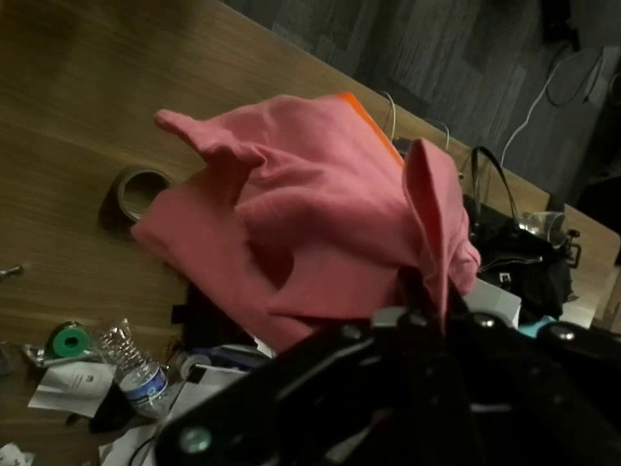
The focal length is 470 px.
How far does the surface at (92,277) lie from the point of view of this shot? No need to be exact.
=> The surface at (92,277) has a depth from the camera of 0.8 meters.
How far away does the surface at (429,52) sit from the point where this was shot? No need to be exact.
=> The camera sees the surface at (429,52) at a depth of 1.9 meters.
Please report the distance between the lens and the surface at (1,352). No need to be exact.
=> The surface at (1,352) is at a depth of 0.7 meters.
